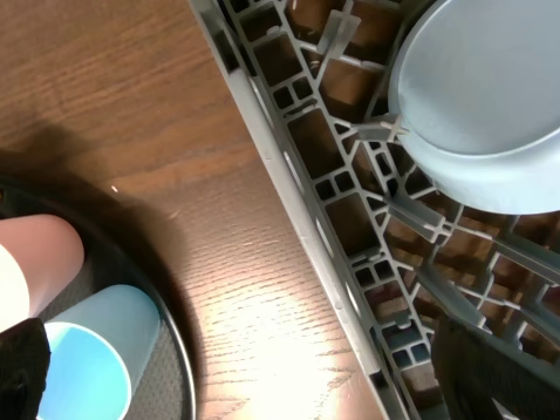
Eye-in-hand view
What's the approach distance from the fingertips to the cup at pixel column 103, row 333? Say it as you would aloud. Ninety-nine millimetres
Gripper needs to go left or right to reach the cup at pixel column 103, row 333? Left
